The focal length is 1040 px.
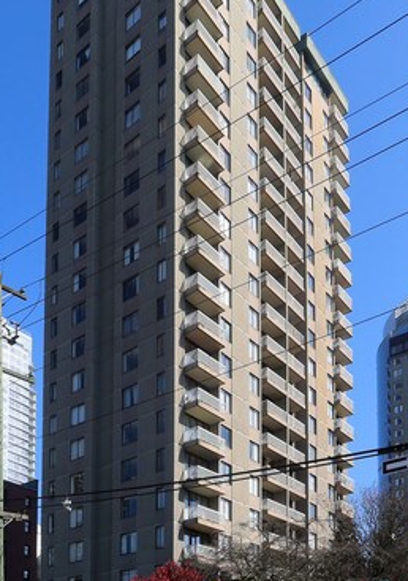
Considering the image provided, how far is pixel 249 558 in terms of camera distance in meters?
39.4

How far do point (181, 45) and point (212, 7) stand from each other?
5197 millimetres

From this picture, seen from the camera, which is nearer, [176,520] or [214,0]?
[176,520]

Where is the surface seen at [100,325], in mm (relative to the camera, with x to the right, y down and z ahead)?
(-7526, 2508, 75246)

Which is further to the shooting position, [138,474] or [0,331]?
[138,474]

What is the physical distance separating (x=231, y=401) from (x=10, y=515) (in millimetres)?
41402

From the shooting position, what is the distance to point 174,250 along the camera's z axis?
69744mm

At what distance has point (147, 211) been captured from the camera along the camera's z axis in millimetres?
73025

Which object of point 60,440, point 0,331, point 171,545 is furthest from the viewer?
point 60,440

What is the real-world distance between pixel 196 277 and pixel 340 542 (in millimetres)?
25422

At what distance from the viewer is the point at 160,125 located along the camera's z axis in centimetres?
7371

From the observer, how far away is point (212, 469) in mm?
69823

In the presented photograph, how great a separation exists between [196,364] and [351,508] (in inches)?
588

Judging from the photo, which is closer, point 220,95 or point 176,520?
point 176,520

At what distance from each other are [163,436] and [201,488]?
13.6 feet

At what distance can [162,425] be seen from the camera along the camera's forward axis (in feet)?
221

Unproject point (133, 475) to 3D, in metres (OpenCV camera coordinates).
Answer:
(-4.64, 12.12, 68.73)

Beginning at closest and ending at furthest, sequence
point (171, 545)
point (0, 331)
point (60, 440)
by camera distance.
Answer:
1. point (0, 331)
2. point (171, 545)
3. point (60, 440)

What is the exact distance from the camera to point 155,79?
75121 mm

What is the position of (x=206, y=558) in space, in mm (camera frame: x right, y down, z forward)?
(111, 15112, 59720)

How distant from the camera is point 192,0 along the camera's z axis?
74.9 m

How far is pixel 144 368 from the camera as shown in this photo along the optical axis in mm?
69744

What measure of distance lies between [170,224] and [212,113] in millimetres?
9553
